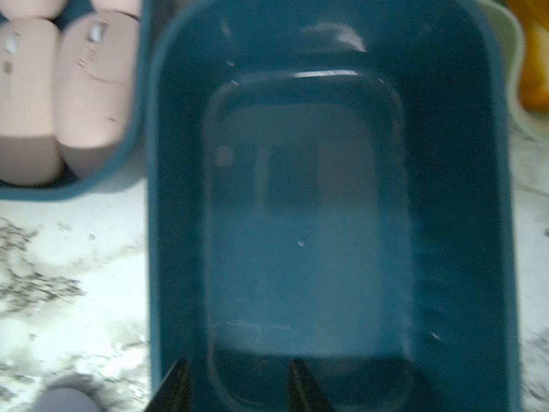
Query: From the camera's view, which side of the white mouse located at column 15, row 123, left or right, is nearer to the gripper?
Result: right
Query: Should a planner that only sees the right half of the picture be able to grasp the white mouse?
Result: no
